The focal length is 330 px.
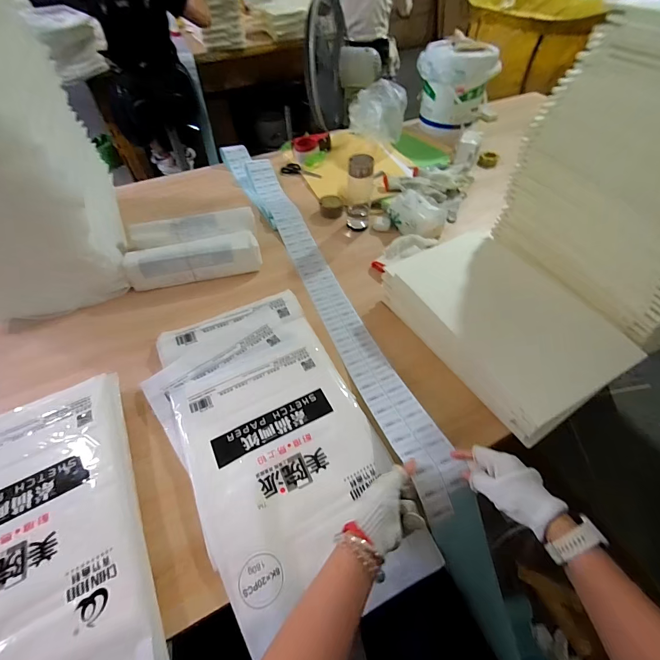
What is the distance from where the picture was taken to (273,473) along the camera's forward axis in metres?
0.516

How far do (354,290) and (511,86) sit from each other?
2.059 meters

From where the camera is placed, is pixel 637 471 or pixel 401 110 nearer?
pixel 401 110

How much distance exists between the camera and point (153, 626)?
397 millimetres

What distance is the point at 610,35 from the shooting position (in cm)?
51.6

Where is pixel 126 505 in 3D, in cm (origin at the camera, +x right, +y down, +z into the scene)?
(-29.1, 25.1, 47.7)

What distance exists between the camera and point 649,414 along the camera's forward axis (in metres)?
1.369

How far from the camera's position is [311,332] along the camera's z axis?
70.7cm

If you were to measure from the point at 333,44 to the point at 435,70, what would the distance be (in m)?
0.370

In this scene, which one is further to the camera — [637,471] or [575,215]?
[637,471]

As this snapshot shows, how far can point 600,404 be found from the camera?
152.0 cm

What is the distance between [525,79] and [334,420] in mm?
2367

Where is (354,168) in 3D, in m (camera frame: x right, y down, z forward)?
(0.061, -0.398, 0.824)

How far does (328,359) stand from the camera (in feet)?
2.155

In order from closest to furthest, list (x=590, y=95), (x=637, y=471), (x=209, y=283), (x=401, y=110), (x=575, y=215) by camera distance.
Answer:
(x=590, y=95), (x=575, y=215), (x=209, y=283), (x=401, y=110), (x=637, y=471)

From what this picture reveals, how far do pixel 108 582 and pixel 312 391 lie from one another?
371mm

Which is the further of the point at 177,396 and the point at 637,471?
the point at 637,471

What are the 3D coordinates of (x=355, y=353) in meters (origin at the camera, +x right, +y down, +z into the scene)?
(0.052, 0.047, 0.680)

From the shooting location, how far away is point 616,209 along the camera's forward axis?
0.577 metres

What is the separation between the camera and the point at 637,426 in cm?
140.0

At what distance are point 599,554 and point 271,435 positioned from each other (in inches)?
17.25

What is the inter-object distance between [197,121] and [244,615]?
2.384m

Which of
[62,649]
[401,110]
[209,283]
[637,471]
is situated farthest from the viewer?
[637,471]
